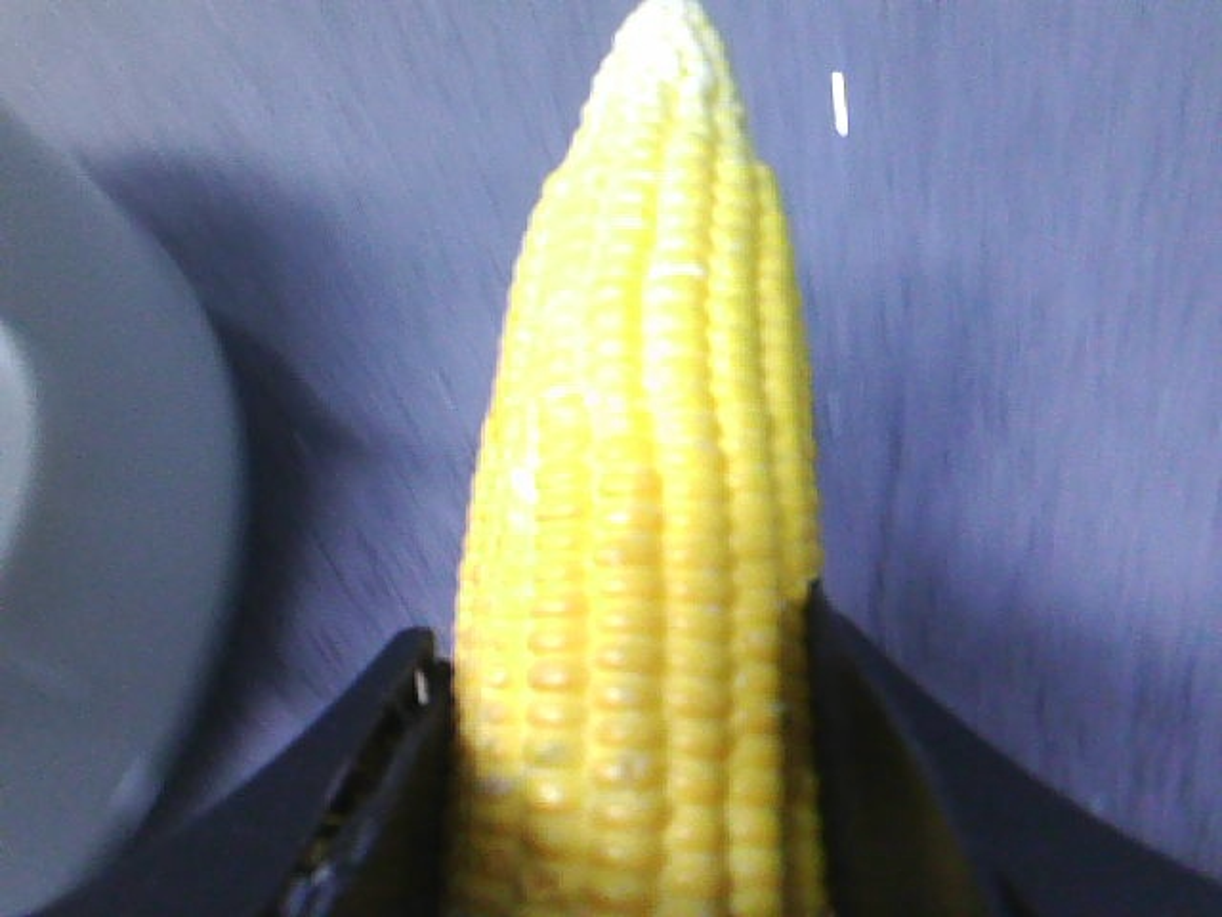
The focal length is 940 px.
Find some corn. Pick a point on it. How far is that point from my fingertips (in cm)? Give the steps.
Where the fingertips would meet: at (629, 694), depth ≈ 11.7 cm
Corn: at (634, 778), depth ≈ 8.3 cm
Forward = object depth − fingertip depth = 8.3 − 11.7 = -3.4 cm
Right of the fingertips ≈ 0.0 cm
Down from the fingertips ≈ -0.2 cm
Straight-line distance = √(forward² + right² + down²) = √((-3.4)² + 0.0² + (-0.2)²) = 3.4 cm
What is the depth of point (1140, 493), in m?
0.228
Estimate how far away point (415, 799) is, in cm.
8.1
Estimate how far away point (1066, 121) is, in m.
0.276
